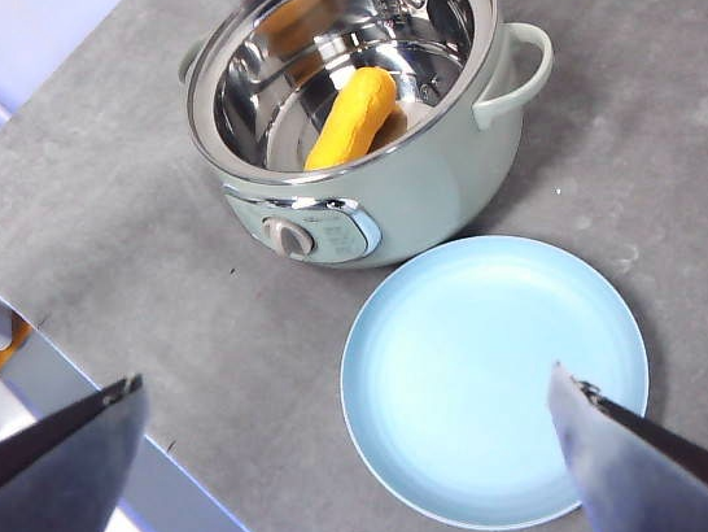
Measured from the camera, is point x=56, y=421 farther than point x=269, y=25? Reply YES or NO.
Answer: NO.
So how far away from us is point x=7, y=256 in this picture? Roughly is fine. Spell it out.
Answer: Twenty-six inches.
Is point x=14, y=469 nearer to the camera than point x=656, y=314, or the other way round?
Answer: Point x=14, y=469.
